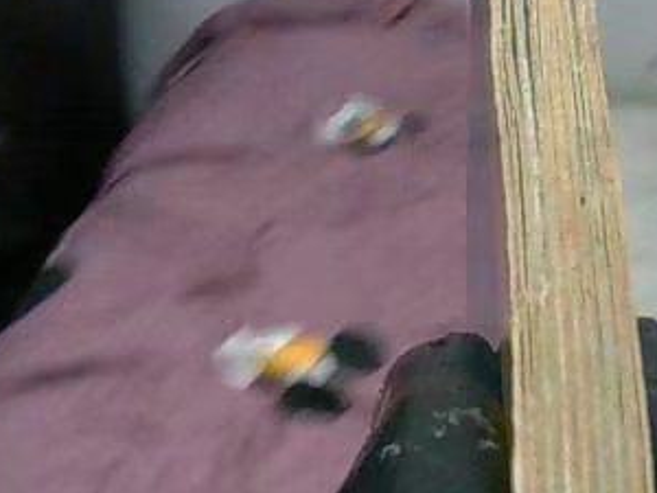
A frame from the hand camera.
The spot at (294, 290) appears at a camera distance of 81 cm.
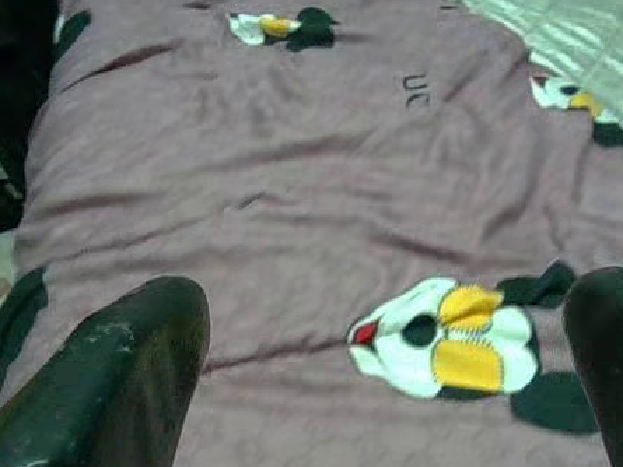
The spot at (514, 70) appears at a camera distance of 58 cm.
